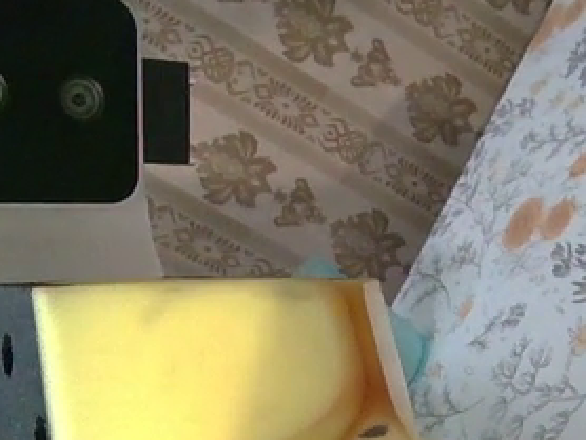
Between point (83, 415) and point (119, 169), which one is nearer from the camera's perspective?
point (83, 415)

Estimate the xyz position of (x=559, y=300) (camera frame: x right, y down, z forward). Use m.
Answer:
(0.147, 0.044, 0.442)

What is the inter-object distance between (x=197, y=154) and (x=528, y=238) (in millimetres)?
312

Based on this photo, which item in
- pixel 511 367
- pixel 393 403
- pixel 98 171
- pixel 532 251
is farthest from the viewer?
pixel 532 251

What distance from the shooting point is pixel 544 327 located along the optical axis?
44.1cm

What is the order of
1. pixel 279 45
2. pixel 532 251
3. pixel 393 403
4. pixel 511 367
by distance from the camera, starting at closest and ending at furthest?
pixel 393 403 → pixel 511 367 → pixel 532 251 → pixel 279 45

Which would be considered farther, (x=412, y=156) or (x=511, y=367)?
(x=412, y=156)

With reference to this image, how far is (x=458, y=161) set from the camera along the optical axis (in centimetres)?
76.4

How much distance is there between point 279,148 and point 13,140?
0.58m

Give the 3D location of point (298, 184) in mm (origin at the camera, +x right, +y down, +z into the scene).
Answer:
(6, -30, 732)

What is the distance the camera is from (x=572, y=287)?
1.435 ft

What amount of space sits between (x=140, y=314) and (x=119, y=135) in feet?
0.27

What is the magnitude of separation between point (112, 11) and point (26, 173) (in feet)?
0.12

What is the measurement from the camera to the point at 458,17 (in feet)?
2.50

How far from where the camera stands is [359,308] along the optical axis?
0.09 meters

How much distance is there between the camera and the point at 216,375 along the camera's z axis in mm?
86

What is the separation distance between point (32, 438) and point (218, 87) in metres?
0.64

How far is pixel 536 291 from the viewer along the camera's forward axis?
1.542ft

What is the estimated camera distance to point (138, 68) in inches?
6.61

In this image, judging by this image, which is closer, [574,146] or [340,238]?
[574,146]

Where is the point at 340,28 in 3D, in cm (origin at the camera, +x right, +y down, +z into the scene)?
(4.3, -16.7, 73.8)

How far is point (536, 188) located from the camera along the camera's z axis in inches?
21.21

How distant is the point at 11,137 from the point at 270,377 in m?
0.09
